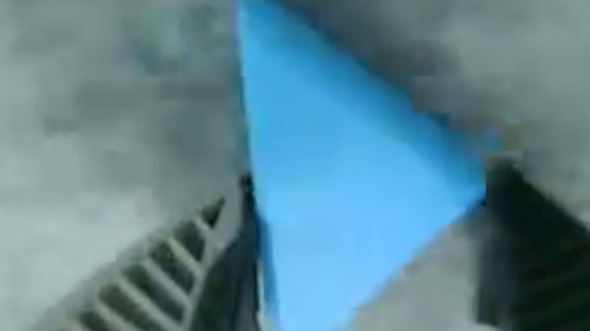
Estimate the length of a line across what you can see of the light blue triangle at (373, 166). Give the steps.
Actual size ≈ 2.5 cm
Edges: (252, 178), (482, 157)
Apparent size = √((482 − 252)² + (178 − 157)²) = 231 px
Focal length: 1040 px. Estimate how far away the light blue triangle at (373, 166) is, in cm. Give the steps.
Distance from the camera = focal length × actual size ÷ apparent size = 1040 × 2.5 ÷ 231 = 11.3 cm
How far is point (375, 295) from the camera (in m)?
0.122
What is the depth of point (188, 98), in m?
0.108
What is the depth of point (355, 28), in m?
0.105
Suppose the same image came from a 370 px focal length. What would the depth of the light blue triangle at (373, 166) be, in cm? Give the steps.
Distance from the camera = focal length × actual size ÷ apparent size = 370 × 2.5 ÷ 231 = 4.0 cm
